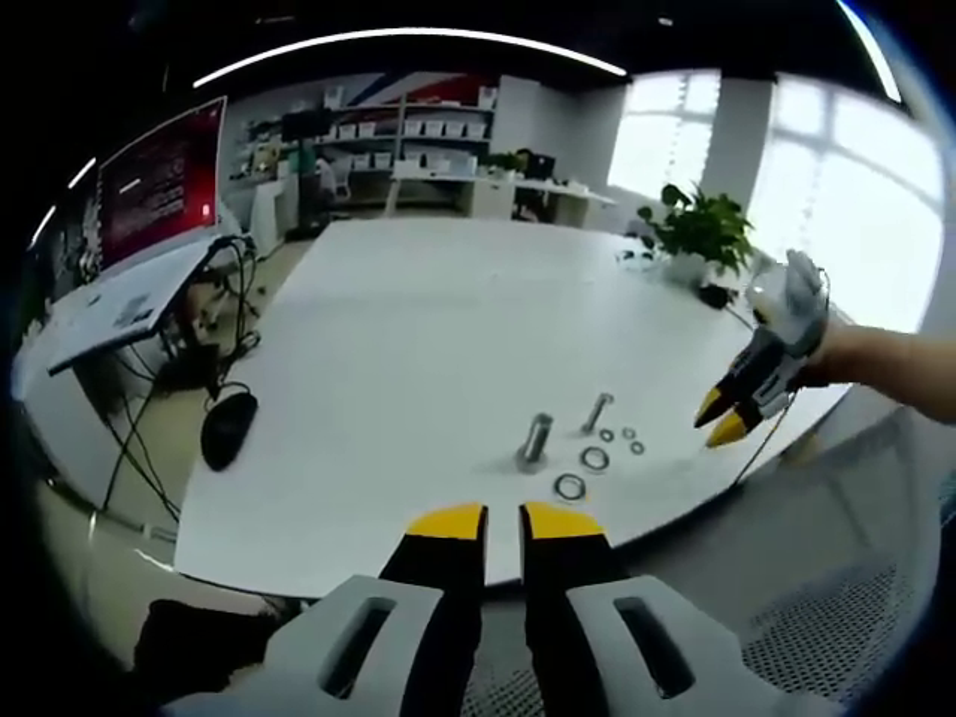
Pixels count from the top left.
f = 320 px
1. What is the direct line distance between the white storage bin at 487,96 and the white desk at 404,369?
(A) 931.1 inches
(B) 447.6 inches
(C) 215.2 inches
(C) 215.2 inches
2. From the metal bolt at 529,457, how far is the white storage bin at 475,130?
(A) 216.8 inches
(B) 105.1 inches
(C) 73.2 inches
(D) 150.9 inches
(A) 216.8 inches
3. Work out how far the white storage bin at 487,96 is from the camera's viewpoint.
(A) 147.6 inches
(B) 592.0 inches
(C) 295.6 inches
(A) 147.6 inches
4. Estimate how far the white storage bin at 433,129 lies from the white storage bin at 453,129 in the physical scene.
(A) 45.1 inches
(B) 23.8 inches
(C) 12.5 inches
(C) 12.5 inches
